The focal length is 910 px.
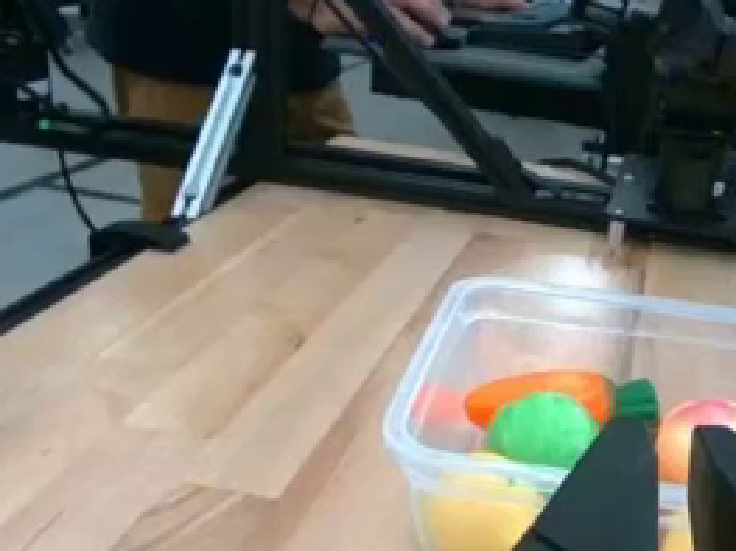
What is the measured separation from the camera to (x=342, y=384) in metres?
0.49

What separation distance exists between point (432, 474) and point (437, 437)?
0.08m

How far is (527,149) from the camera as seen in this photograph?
1.00 m

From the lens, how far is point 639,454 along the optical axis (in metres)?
0.09

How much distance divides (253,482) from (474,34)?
898 millimetres

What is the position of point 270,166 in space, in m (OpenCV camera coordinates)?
(-0.077, -0.091, 0.802)

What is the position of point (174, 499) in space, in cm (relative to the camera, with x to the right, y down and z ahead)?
(-7.7, 9.3, 39.8)

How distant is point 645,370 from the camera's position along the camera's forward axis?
1.405ft

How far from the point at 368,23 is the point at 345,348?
31.8 centimetres

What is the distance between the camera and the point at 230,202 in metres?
0.75

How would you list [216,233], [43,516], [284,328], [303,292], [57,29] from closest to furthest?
[43,516]
[284,328]
[303,292]
[216,233]
[57,29]

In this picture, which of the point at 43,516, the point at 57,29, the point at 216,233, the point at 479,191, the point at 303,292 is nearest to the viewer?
the point at 43,516

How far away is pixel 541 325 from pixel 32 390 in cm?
24.7

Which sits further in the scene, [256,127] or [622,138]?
[622,138]

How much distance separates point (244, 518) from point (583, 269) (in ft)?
1.15

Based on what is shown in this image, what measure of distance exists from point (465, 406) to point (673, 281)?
0.28 meters

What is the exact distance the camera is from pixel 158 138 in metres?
0.84

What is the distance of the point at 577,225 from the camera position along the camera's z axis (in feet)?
2.43

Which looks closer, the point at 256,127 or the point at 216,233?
the point at 216,233

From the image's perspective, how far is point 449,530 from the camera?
0.33 m

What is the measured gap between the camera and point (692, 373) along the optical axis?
421 mm

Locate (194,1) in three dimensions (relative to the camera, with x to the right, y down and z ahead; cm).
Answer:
(-14.9, -24.6, 87.7)
